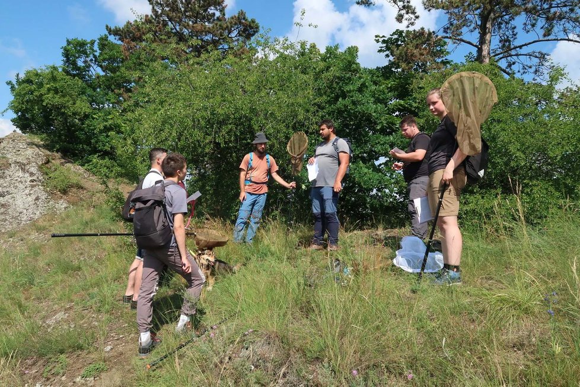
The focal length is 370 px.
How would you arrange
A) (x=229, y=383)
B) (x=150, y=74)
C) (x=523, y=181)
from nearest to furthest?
(x=229, y=383)
(x=523, y=181)
(x=150, y=74)

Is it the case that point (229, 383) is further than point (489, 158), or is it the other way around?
point (489, 158)

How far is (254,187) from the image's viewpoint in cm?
572

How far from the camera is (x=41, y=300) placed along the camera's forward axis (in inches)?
212

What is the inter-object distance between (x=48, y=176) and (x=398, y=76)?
11.6 meters

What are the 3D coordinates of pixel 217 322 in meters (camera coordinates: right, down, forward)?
(-0.67, 1.18, 3.37)

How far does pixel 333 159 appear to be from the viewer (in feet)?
16.6

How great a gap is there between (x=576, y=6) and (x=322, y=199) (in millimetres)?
11447

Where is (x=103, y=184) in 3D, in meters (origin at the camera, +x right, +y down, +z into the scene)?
(-4.05, -0.19, 7.96)

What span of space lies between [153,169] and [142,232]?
52.1 inches

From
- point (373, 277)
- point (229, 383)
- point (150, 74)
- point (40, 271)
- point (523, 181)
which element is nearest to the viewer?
point (229, 383)

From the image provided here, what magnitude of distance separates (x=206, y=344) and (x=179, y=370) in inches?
10.4

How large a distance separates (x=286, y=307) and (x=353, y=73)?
5550 millimetres

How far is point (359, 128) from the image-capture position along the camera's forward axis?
7.32m

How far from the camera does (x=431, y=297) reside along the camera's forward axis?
3010 mm

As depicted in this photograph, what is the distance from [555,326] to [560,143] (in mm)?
3522

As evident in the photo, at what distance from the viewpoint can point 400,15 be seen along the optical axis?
1207cm

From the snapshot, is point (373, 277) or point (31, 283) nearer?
point (373, 277)

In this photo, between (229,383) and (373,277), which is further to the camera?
(373,277)

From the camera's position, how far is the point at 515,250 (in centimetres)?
382

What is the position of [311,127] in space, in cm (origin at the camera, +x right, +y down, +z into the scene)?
(42, -128, 711)

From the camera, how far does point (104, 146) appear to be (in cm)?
1547

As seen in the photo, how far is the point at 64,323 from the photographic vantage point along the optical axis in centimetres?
436
